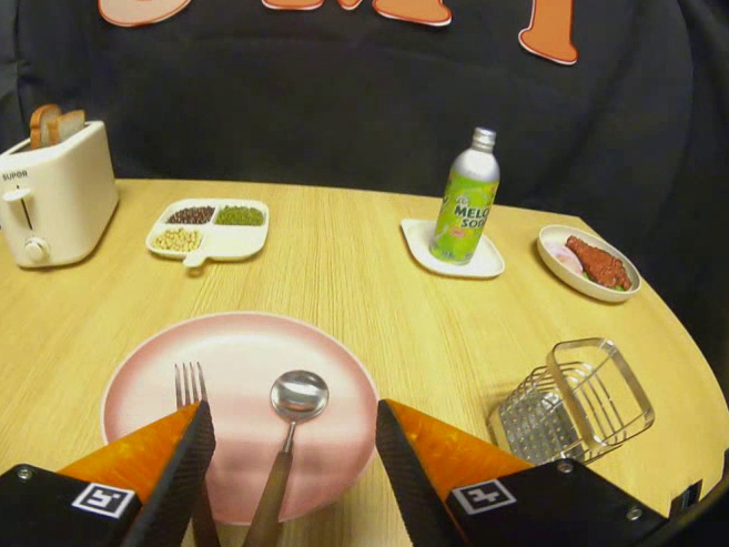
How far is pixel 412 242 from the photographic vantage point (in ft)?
1.601

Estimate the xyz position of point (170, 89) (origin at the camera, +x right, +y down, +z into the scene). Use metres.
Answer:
(-0.374, -0.432, 0.567)

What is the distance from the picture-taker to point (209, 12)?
0.472 m

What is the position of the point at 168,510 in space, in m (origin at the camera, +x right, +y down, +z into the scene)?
(-0.049, 0.077, 0.068)

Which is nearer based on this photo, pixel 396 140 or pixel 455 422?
pixel 455 422

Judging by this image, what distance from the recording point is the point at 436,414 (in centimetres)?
26.9

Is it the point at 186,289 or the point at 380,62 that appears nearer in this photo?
the point at 186,289

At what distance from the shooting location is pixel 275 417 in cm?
23.7

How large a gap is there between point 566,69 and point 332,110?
21.31 inches

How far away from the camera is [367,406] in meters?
0.251

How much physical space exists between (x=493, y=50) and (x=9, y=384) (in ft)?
3.017

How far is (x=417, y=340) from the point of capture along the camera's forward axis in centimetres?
34.4

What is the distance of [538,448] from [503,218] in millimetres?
496

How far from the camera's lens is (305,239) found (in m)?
0.474

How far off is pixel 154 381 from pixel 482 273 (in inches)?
15.34

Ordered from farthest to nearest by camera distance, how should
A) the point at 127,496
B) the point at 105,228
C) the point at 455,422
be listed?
the point at 105,228 → the point at 455,422 → the point at 127,496

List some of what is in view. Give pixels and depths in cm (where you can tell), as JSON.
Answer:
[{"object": "holder", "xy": [580, 402]}, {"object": "fork", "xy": [192, 383], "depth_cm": 24.4}, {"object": "plate", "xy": [242, 346], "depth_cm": 29.0}]

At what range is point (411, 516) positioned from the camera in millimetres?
88
